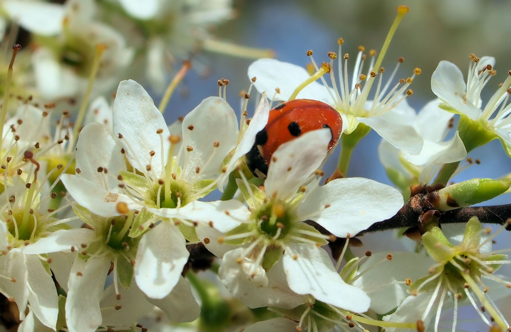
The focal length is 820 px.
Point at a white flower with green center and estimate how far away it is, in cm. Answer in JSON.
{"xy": [157, 179], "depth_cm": 5.8}
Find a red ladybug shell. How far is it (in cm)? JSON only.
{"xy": [291, 128], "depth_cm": 5.6}
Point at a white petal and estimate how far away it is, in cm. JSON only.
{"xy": [350, 205], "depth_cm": 5.5}
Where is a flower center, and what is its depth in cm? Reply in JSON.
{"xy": [275, 220], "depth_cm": 5.5}
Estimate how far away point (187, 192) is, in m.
0.058
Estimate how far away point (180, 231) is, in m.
0.055
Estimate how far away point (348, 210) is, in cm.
5.5
